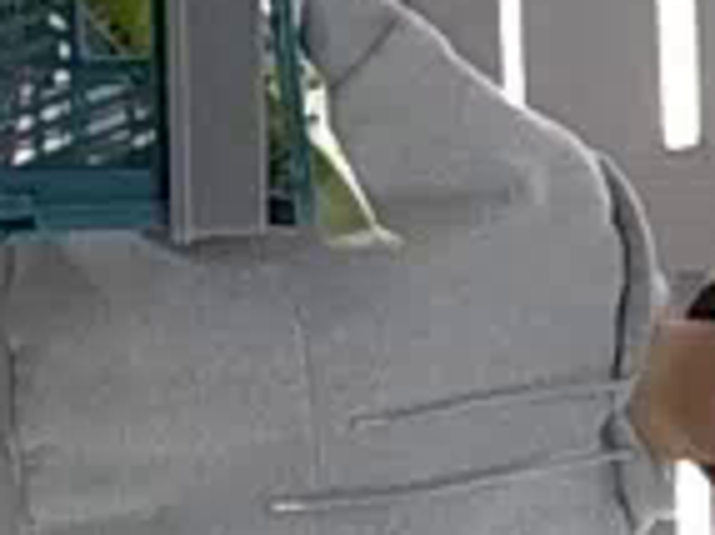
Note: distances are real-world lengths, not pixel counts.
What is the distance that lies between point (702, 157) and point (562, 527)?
11.614ft

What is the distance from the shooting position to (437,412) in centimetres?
77.6

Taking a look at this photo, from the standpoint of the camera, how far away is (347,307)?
752mm

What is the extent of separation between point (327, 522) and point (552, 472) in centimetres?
17.4

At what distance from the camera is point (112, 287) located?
714 mm

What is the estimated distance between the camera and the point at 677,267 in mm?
4439

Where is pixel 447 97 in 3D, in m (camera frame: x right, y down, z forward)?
(0.059, -0.121, 0.805)

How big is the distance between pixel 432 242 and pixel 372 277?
50 millimetres

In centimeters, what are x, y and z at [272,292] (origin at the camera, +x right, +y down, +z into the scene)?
(-5.9, 1.7, 73.8)

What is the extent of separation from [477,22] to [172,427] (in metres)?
6.949

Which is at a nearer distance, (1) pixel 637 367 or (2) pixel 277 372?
(2) pixel 277 372

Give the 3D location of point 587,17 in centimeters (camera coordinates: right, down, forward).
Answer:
(99.5, -113.7, 529.2)

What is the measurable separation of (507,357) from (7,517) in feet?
1.190

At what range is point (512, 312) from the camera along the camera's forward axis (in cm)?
80.2

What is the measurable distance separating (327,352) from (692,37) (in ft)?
12.253

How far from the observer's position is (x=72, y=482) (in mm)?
712

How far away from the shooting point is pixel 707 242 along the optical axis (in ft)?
13.695

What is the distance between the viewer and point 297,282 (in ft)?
2.443

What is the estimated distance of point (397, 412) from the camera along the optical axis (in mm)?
763
